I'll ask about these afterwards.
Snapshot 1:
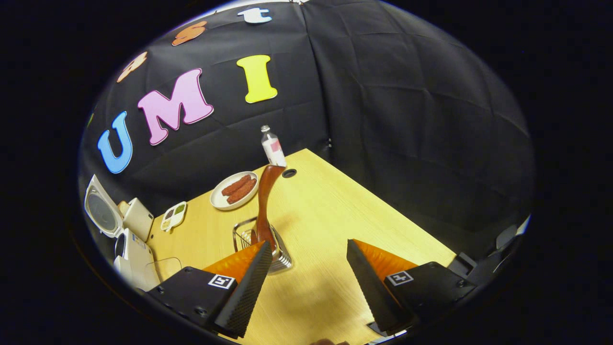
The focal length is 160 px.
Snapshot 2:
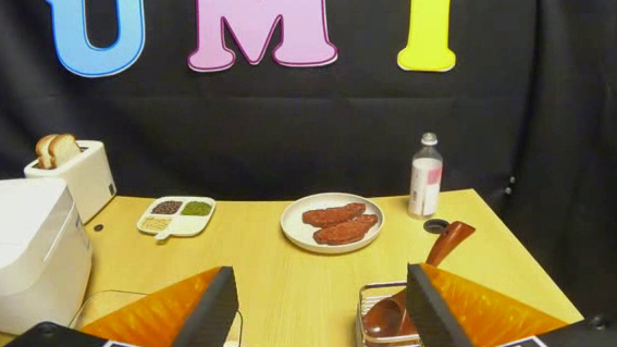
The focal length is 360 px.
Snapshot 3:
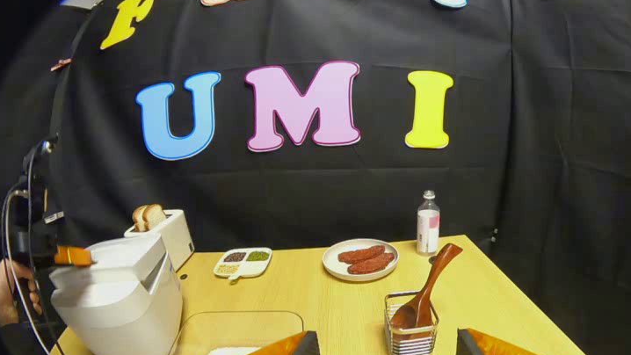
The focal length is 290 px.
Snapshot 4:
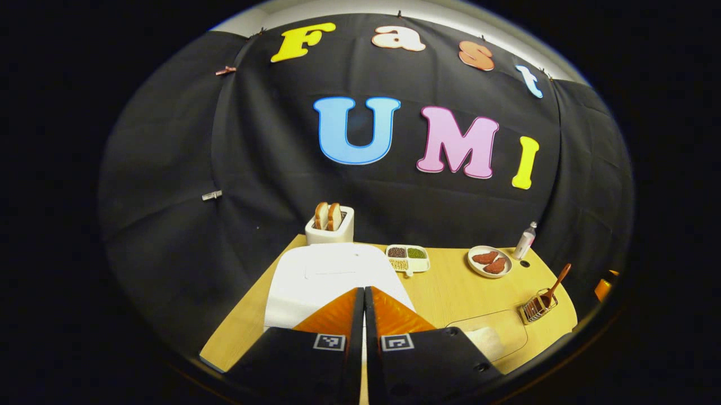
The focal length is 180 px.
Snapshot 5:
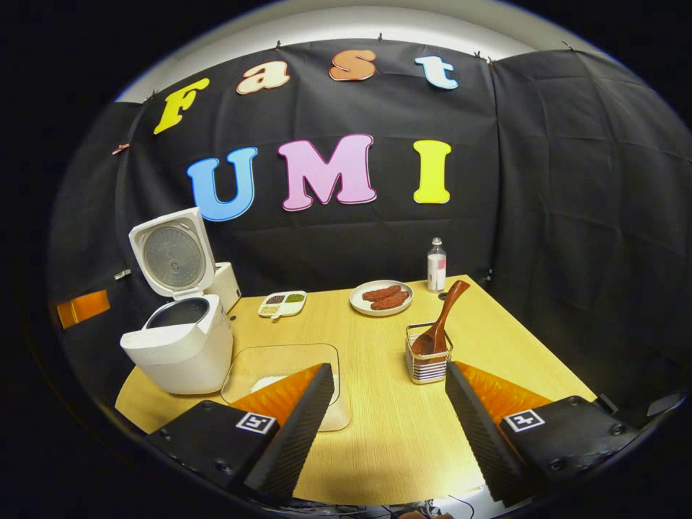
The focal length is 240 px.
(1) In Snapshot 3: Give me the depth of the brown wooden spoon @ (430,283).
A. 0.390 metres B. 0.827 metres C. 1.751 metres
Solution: A. 0.390 metres
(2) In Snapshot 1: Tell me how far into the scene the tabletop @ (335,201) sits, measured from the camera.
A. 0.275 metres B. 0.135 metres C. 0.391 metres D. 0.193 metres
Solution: C. 0.391 metres
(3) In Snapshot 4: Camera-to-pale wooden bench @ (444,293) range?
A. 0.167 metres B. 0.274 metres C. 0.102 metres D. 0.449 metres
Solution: D. 0.449 metres
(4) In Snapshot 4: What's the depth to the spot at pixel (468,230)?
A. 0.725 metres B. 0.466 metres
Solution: A. 0.725 metres
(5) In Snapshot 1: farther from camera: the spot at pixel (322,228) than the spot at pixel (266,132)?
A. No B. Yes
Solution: A. No
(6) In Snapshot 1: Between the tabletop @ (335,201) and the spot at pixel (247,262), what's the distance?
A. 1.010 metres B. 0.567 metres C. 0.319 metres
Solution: C. 0.319 metres
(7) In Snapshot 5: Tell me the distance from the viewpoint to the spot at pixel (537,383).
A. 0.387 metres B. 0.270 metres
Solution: B. 0.270 metres
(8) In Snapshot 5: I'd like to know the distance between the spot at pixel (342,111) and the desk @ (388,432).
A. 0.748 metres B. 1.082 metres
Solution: B. 1.082 metres
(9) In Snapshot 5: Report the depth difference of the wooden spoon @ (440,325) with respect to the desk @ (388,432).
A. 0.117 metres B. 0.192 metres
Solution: A. 0.117 metres
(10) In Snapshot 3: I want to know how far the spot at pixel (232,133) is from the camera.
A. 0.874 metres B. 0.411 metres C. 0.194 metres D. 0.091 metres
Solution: A. 0.874 metres
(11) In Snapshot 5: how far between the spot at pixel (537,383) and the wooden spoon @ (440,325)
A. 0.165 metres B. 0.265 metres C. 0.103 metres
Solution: B. 0.265 metres
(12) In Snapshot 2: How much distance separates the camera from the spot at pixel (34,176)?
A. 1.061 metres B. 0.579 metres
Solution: B. 0.579 metres
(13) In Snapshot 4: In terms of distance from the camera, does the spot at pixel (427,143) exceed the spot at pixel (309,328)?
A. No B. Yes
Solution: B. Yes
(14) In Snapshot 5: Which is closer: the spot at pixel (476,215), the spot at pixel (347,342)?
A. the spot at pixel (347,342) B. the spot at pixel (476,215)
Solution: A. the spot at pixel (347,342)
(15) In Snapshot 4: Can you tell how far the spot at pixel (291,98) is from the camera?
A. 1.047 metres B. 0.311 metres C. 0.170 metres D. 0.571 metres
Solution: D. 0.571 metres
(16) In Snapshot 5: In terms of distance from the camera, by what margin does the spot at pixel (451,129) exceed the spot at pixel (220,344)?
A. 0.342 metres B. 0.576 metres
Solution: A. 0.342 metres
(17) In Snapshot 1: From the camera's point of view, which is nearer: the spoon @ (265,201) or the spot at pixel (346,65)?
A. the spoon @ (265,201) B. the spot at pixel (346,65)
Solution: A. the spoon @ (265,201)
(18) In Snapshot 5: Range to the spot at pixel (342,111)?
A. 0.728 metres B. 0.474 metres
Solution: A. 0.728 metres
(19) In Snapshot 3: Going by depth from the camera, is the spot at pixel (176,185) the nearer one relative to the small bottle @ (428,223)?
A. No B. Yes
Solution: A. No
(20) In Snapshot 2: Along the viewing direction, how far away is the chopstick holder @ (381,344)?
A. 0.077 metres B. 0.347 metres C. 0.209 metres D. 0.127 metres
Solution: B. 0.347 metres
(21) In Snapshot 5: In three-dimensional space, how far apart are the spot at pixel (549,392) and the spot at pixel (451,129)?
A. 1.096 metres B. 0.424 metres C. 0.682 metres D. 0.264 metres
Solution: A. 1.096 metres
